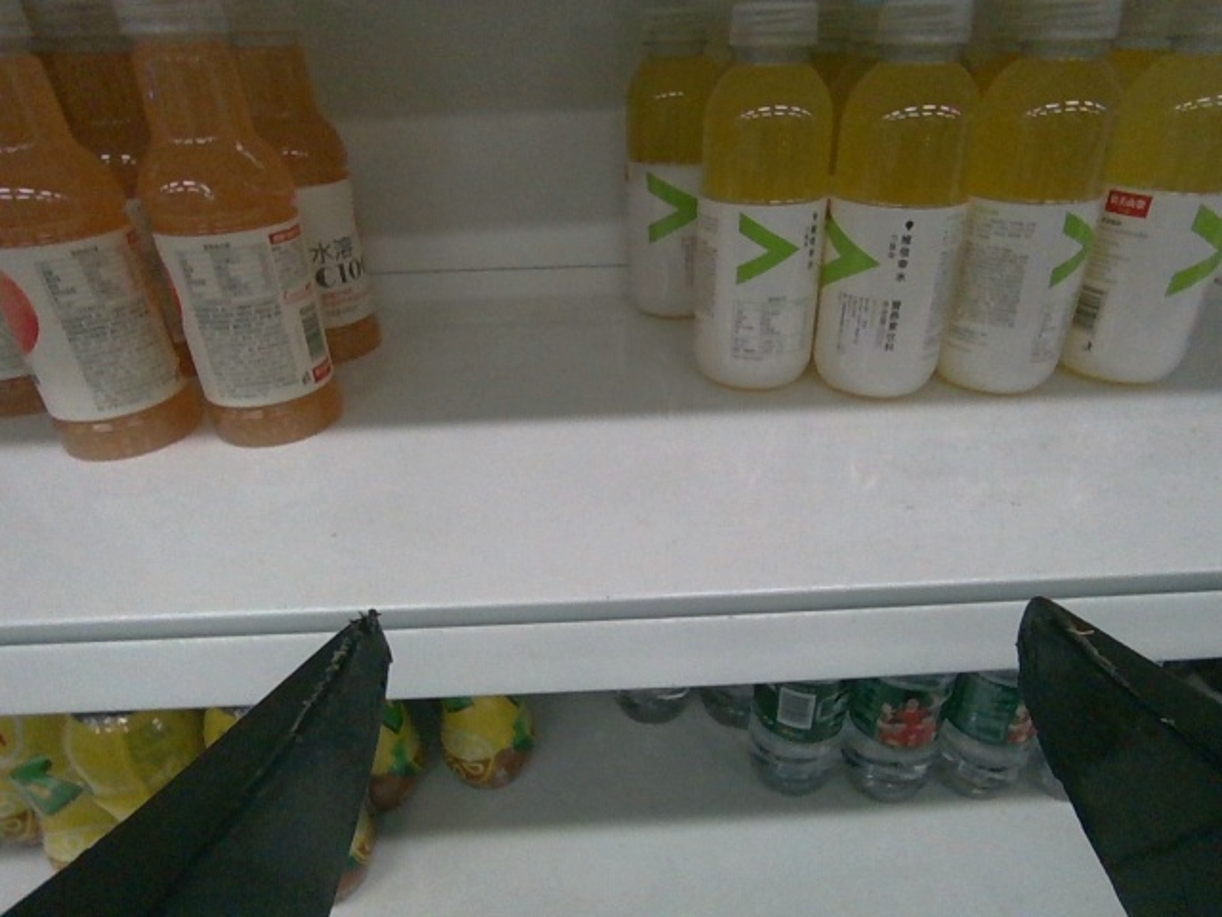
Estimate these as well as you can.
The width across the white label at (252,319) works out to 5.8 centimeters.
